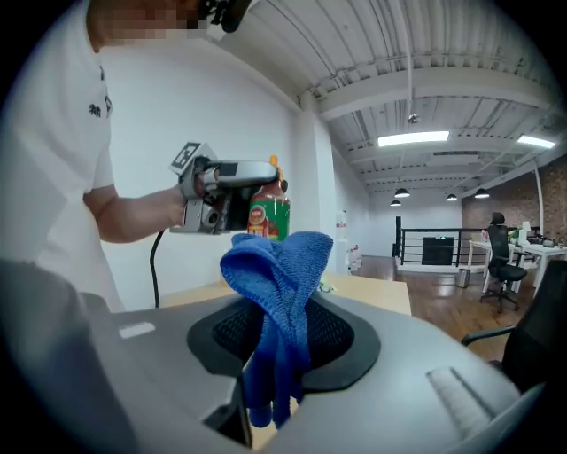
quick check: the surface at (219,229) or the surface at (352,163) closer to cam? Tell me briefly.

The surface at (219,229), I think.

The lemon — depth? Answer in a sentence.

This image doesn't seem to have a lemon in it.

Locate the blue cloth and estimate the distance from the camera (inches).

(279,293), 3.1 inches

